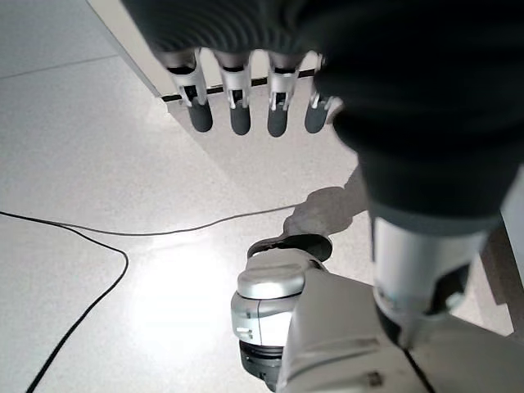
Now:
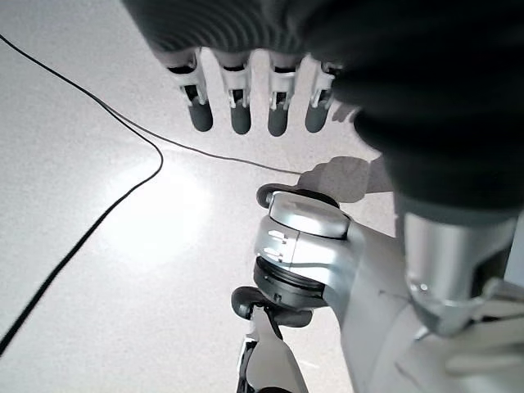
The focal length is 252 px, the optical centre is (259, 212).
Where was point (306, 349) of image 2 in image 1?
out of view
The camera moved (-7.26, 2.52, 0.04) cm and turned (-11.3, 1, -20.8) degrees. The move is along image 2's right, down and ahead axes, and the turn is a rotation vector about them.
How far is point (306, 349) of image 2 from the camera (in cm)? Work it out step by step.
Match in image 1: out of view, so can't triangulate
Depth by eye ≈ 65.6 cm
